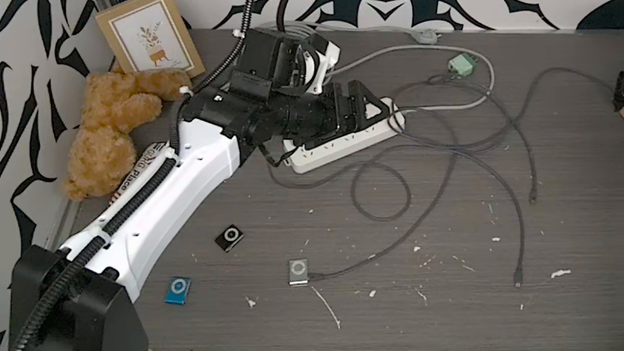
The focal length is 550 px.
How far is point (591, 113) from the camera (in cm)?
110.2
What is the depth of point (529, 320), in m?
0.85
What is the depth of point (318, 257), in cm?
91.4
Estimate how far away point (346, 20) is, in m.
1.25
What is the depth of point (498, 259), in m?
0.91
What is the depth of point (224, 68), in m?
0.63
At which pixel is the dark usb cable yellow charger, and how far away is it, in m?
(460, 150), 1.030 m
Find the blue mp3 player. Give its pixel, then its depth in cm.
(178, 288), 86.7 cm
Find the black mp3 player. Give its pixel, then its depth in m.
(230, 236), 0.918 m
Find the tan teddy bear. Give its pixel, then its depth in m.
(116, 104), 0.988 m
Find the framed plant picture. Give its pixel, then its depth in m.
(147, 33), 1.070 m
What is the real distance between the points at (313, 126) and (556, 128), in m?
0.58
